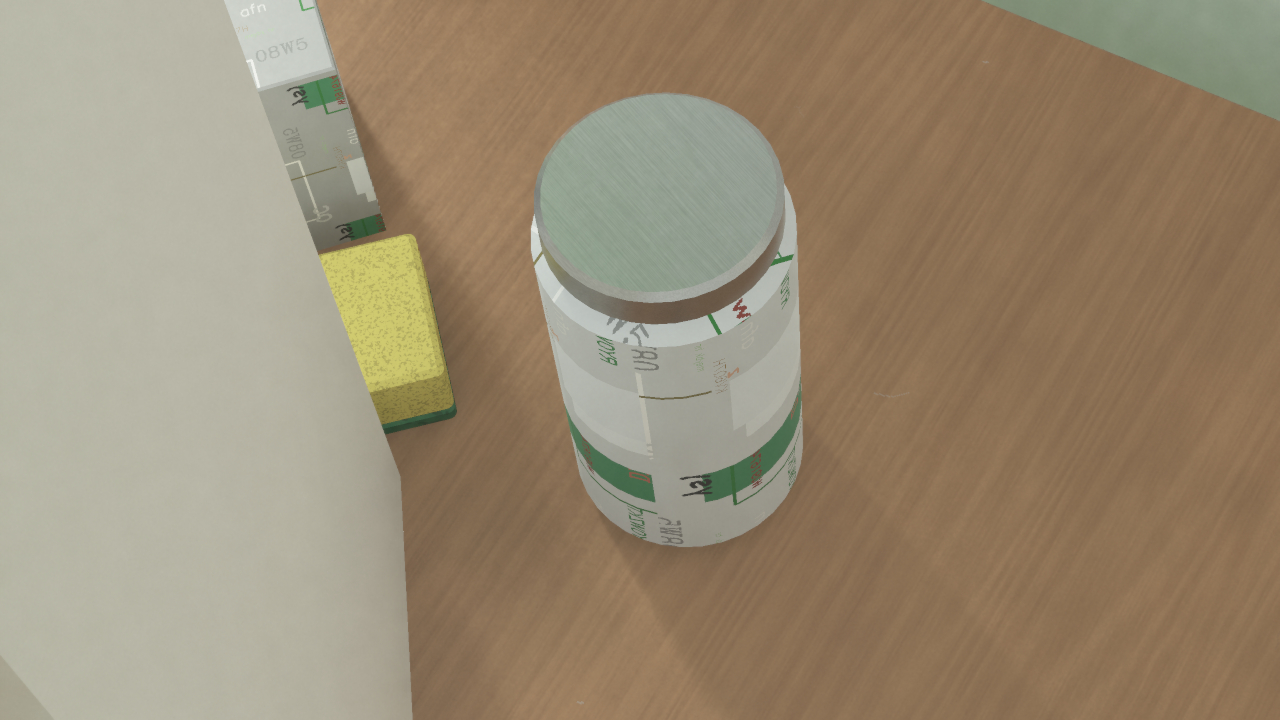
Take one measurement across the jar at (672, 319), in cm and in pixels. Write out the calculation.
True size: about 7.0 cm
Endpoints: (547, 324), (798, 315)
Size in pixels = sqrt((798 - 547)^2 + (324 - 315)^2) = 251 px
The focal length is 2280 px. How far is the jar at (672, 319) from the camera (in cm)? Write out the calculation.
Depth = focal length * true size / size in pixels = 2280 * 7.0 / 251 = 63.6 cm
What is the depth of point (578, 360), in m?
0.628
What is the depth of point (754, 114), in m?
0.797
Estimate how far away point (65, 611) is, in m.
0.335
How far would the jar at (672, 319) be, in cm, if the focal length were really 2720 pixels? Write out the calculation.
Depth = focal length * true size / size in pixels = 2720 * 7.0 / 251 = 75.9 cm
